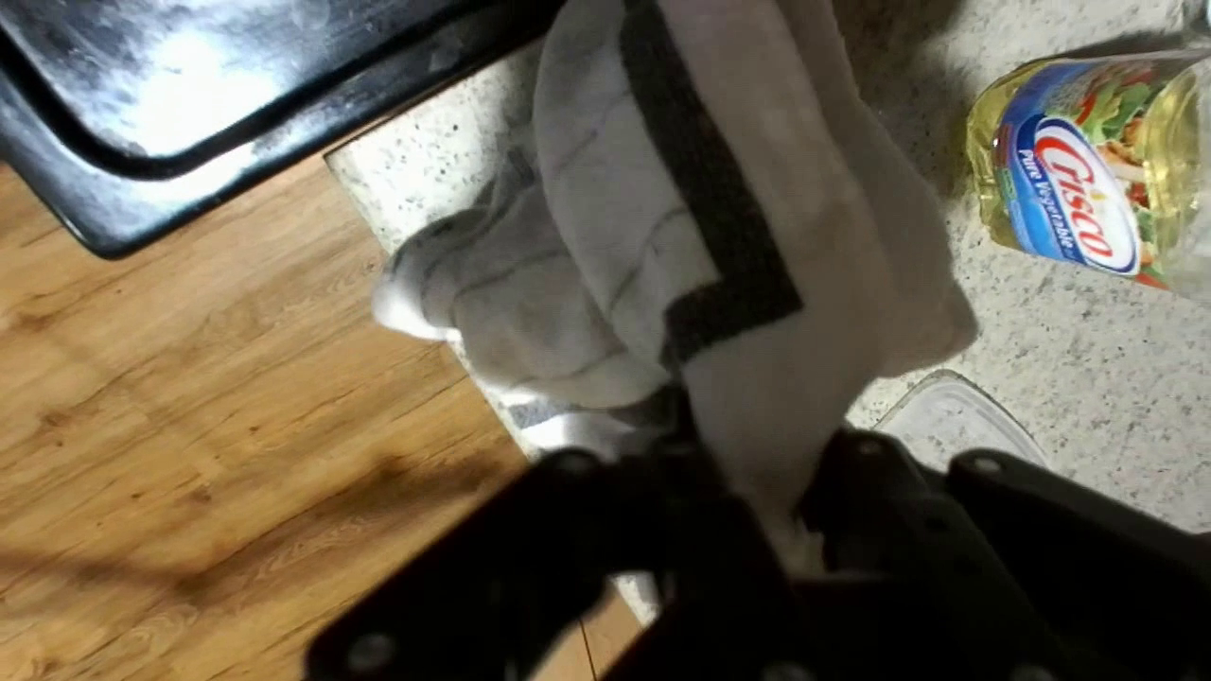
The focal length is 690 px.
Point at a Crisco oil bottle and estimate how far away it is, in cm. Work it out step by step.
Pixel: (1086, 126)
Edges: (1088, 60), (1088, 265)
Size in the image = 265 − 60 = 205 px
True size ≈ 10.1 cm
Distance = focal length × true size / size in the image = 690 × 10.1 / 205 = 34.0 cm
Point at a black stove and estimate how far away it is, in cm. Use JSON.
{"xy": [174, 96], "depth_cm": 26.3}
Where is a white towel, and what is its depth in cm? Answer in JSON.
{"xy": [700, 253], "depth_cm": 13.3}
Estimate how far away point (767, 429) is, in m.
0.13
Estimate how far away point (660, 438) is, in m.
0.13
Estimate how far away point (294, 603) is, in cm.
146.0
